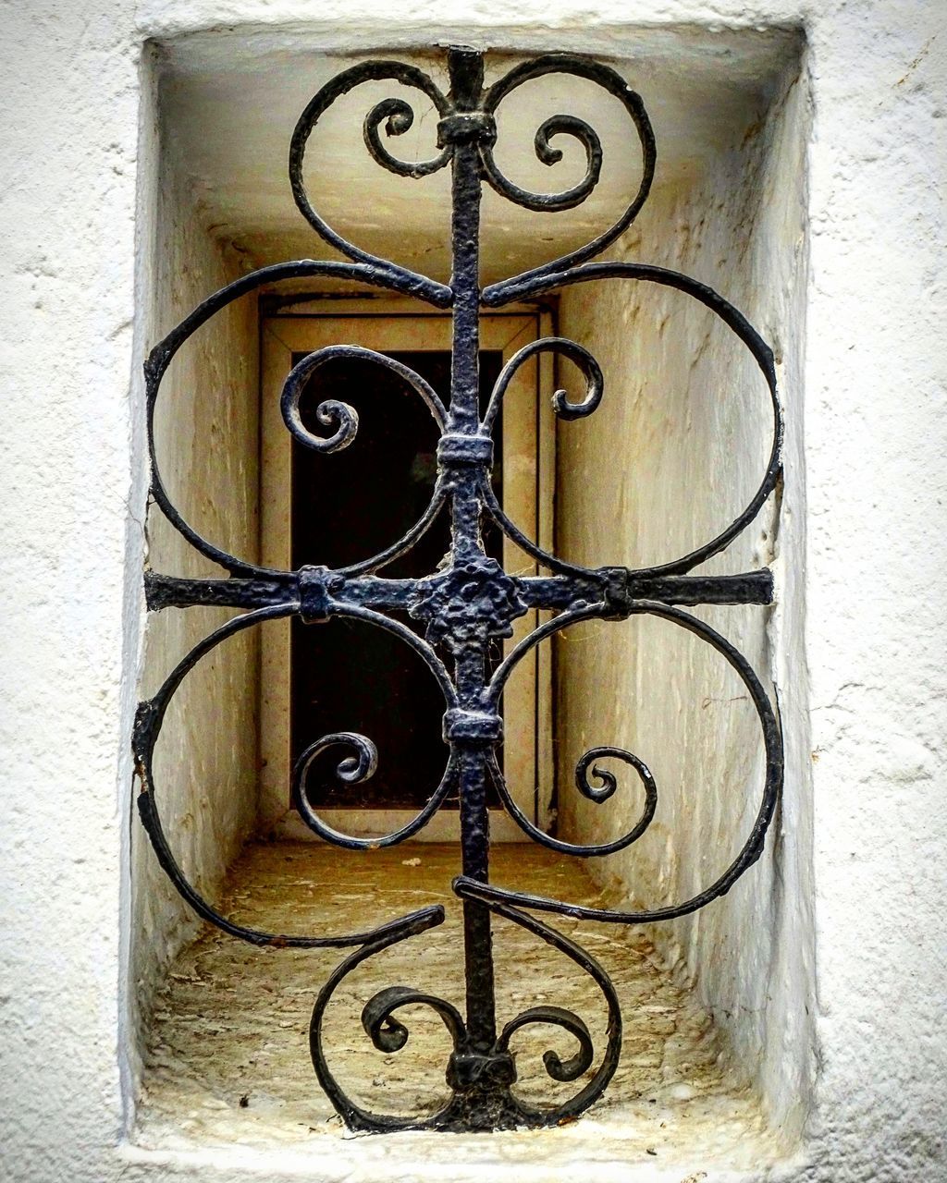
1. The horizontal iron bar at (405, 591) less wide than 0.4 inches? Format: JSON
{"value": false}
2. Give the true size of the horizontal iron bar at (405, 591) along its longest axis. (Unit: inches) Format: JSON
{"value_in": 15.8}
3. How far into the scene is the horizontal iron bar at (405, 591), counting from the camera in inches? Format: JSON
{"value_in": 42.6}
